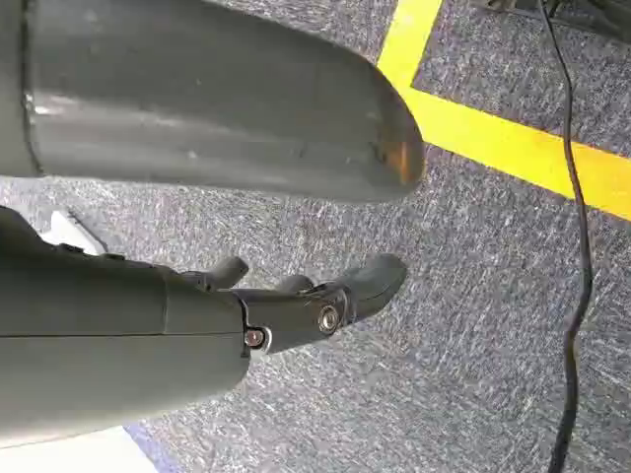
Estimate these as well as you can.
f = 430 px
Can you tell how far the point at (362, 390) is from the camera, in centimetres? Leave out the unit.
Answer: 63.1
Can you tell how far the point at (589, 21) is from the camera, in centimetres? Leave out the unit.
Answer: 42.7
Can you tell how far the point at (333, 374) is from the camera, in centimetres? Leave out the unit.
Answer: 65.6
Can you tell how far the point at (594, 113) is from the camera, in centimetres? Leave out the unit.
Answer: 44.9
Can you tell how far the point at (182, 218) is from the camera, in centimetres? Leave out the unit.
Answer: 81.9
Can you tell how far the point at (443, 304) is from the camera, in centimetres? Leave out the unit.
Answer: 55.6
